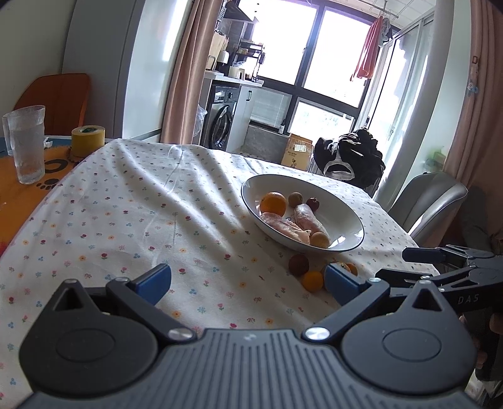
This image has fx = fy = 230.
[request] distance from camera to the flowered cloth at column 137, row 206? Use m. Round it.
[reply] 0.31
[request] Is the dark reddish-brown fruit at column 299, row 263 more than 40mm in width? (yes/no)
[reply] no
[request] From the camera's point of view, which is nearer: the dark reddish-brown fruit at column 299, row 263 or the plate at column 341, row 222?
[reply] dark reddish-brown fruit
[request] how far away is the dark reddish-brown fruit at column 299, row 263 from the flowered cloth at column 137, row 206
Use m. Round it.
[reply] 0.23
